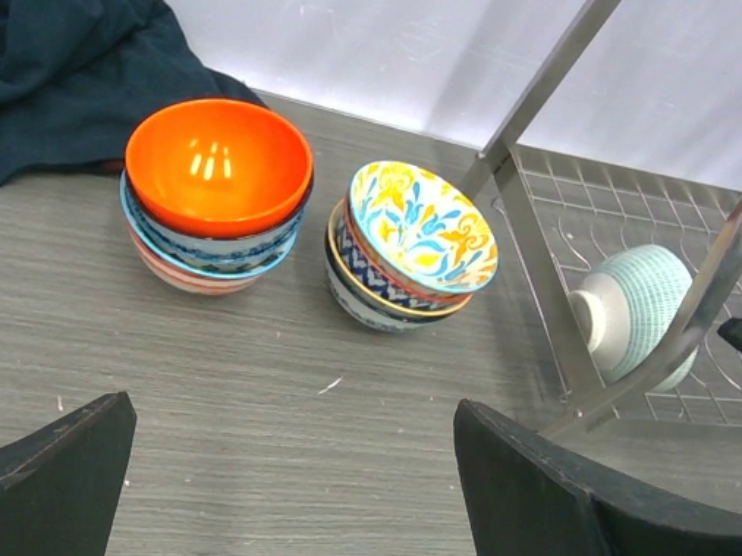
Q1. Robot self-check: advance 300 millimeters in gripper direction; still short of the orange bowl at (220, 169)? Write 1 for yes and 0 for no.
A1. 0

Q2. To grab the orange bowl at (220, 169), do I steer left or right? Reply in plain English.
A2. left

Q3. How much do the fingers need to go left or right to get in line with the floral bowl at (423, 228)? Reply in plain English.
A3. Approximately 99 millimeters right.

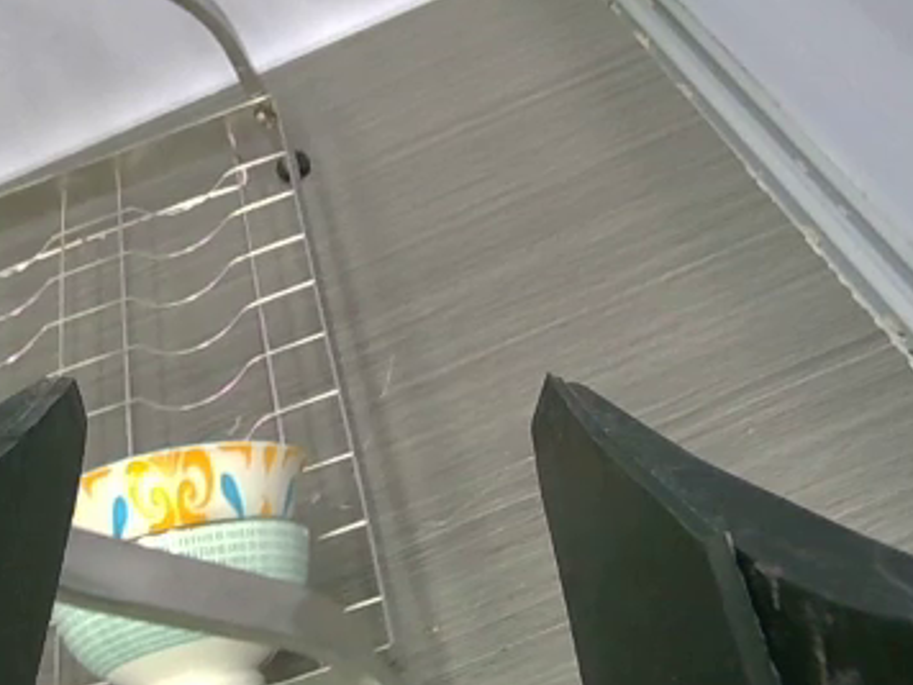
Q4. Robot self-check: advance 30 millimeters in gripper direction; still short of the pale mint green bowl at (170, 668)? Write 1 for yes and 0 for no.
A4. 1

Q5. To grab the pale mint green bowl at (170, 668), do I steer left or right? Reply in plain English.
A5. left

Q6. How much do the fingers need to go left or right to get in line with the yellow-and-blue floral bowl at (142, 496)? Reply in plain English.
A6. Approximately 70 millimeters left.

